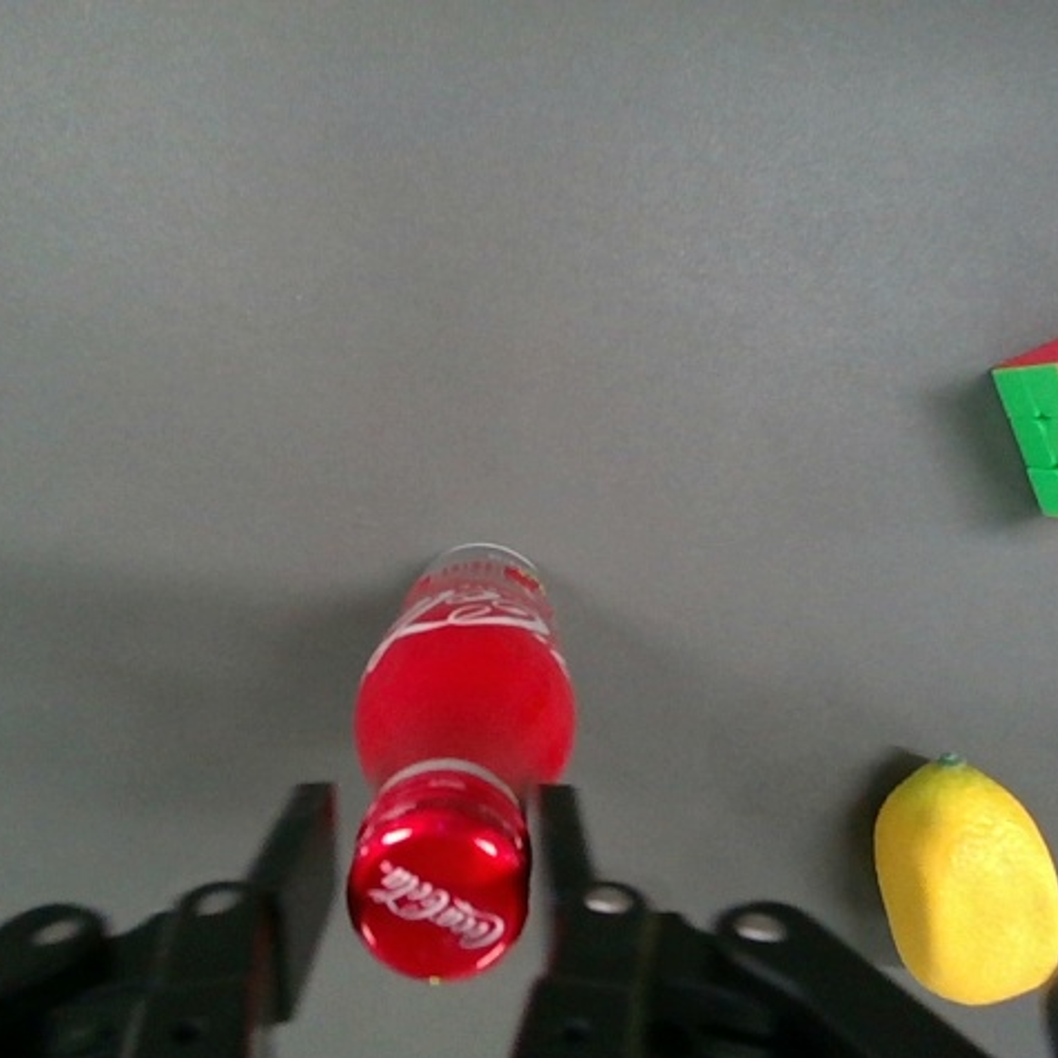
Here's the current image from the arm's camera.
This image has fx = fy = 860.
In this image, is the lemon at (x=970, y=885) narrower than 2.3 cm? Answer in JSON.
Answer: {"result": false}
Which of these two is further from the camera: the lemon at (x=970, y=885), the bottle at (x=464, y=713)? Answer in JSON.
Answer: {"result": "lemon"}
